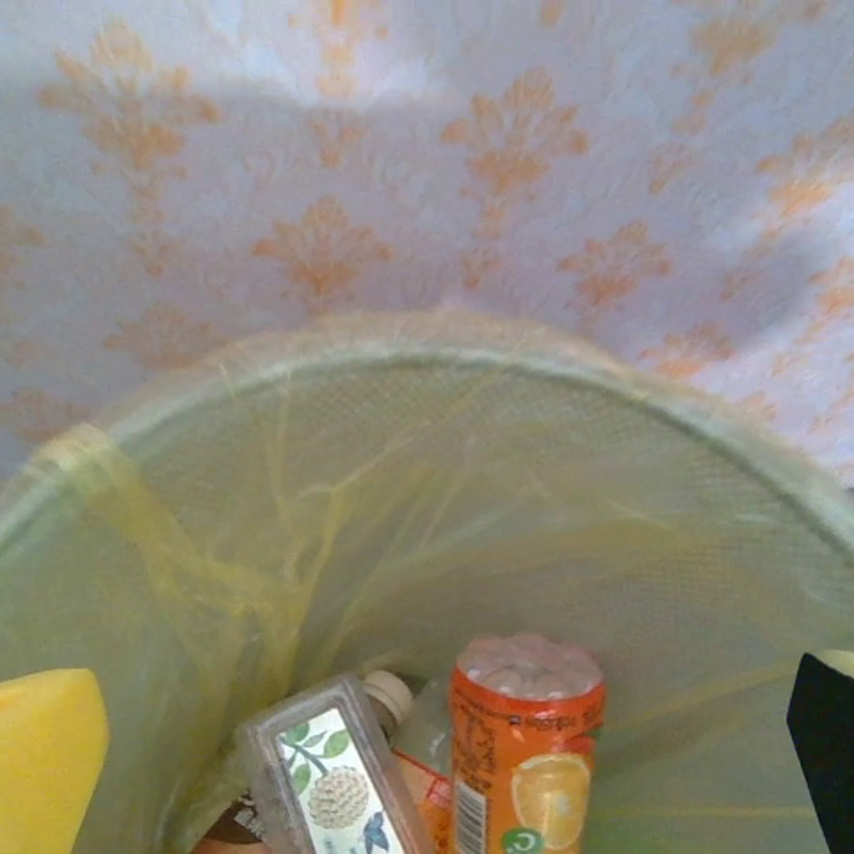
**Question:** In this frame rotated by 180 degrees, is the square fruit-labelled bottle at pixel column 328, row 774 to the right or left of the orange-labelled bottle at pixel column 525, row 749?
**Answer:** Right

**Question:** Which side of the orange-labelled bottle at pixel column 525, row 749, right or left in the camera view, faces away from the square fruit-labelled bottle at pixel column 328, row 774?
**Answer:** Right

